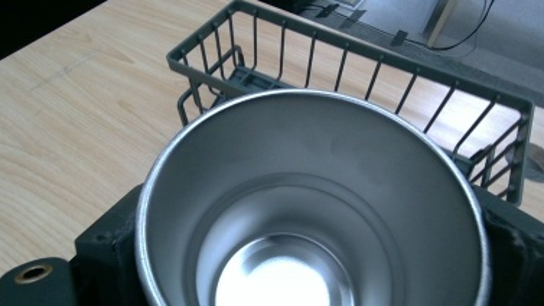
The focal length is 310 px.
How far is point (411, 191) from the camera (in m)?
0.082
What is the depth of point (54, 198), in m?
0.269
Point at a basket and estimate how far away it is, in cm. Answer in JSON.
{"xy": [465, 111], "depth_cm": 33.7}
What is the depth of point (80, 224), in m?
0.256
